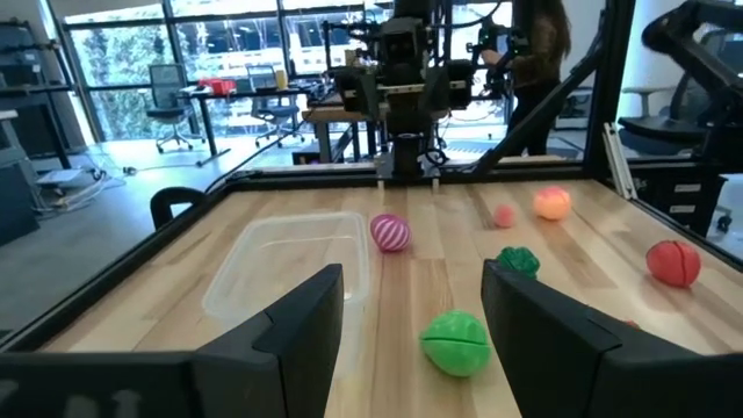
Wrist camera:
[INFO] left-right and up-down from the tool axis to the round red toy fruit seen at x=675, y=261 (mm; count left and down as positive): -303, 126
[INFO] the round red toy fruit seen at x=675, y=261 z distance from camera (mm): 390
